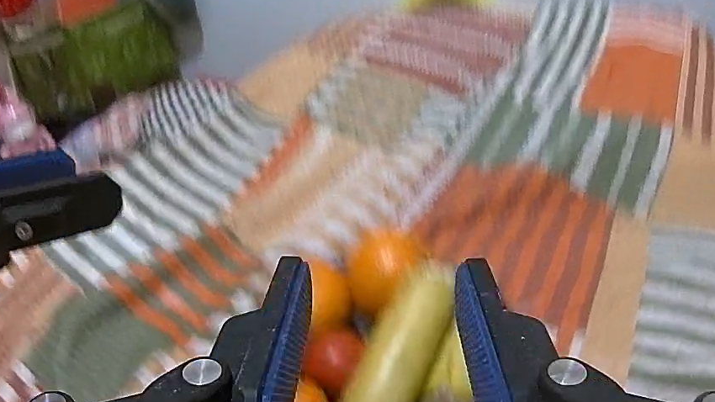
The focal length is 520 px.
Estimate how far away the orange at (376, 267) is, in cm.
34.7
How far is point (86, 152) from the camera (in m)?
1.010
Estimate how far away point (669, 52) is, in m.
0.597
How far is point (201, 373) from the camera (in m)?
0.075
